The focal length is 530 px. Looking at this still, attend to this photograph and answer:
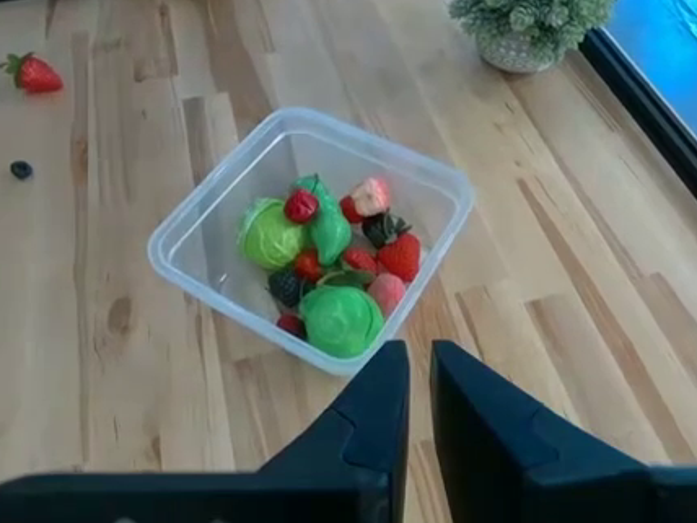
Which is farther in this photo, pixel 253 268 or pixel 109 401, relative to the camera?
pixel 253 268

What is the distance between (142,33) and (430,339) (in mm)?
474

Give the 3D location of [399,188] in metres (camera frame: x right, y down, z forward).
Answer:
(0.041, -0.058, 0.419)

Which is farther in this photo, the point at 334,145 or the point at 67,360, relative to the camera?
the point at 334,145

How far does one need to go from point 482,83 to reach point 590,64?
0.413 feet

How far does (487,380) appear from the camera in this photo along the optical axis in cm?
8.4

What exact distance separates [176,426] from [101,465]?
0.050 meters

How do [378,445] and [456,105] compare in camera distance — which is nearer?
[378,445]

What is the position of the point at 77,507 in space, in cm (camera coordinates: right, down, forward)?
(-1.8, 1.7, 3.6)

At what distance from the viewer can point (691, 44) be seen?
72.76 inches

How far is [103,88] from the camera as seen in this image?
0.544 metres

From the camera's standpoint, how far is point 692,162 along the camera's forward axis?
0.458m

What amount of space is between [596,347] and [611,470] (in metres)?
0.357

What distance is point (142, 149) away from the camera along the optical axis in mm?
495

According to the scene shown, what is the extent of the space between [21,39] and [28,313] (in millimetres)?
362

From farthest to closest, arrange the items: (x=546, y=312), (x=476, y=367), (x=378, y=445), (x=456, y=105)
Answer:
(x=456, y=105) → (x=546, y=312) → (x=476, y=367) → (x=378, y=445)

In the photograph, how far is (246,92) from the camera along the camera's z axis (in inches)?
21.27

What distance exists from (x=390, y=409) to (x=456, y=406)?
0.56 inches

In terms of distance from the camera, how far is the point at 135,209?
45.4 centimetres

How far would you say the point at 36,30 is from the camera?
602mm

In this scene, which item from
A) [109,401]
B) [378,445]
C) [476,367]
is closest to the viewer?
[378,445]

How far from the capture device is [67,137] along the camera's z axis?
1.655 ft

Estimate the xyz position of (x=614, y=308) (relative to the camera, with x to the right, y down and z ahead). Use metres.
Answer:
(0.204, 0.036, 0.396)
